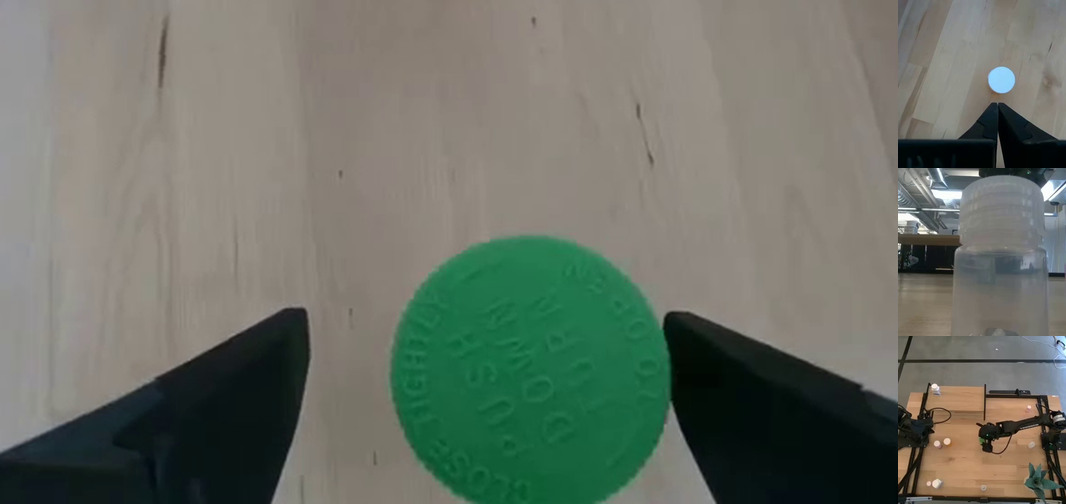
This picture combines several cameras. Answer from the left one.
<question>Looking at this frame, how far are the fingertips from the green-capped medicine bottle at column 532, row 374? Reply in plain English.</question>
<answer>Distance from the fingertips to the green-capped medicine bottle at column 532, row 374: 2.4 cm.</answer>
